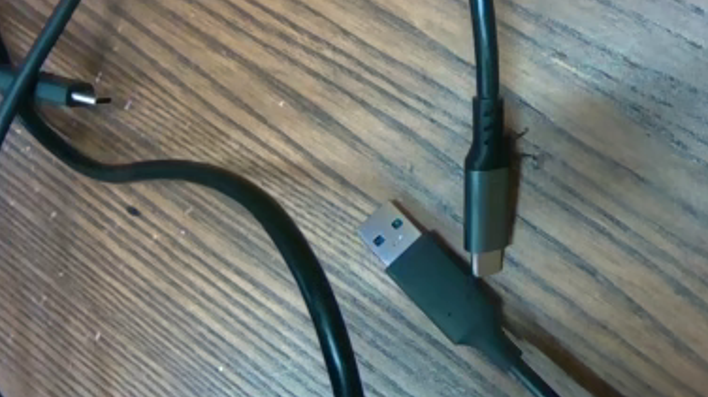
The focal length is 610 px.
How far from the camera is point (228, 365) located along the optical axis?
176 millimetres

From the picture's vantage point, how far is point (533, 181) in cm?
14.2

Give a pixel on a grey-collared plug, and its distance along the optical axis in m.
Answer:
(486,207), 0.136 m

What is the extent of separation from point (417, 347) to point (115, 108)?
0.11 meters

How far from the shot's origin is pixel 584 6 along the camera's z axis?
136mm

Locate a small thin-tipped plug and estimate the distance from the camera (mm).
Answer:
(66, 96), 170 mm

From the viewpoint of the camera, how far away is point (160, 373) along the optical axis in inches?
7.29

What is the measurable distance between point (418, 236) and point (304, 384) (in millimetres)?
55

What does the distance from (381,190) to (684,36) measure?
8.0cm

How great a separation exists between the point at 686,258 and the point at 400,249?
66 mm

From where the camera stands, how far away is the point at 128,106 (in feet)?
0.60

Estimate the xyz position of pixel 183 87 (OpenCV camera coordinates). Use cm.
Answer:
(-4.6, -3.1, 17.7)

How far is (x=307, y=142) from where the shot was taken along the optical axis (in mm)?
164

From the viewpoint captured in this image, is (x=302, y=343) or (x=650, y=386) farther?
(x=302, y=343)

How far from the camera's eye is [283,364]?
170mm

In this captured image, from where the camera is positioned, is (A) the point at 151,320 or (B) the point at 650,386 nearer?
(B) the point at 650,386

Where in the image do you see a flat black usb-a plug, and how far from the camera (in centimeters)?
[417, 268], 14.5 centimeters

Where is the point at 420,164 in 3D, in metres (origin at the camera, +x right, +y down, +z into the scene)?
(0.017, -0.008, 0.153)

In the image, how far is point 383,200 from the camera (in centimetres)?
15.7
